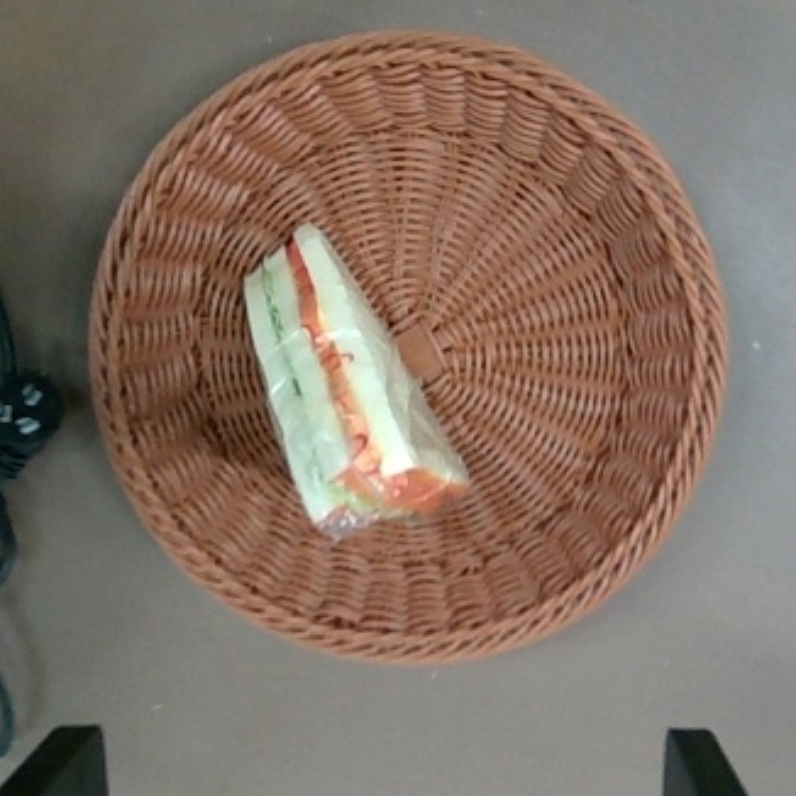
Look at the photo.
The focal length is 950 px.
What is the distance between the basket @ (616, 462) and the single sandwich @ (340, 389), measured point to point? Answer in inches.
6 in

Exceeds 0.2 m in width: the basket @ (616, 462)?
yes

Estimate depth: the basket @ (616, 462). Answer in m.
0.48 m

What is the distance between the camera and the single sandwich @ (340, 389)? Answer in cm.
39 cm

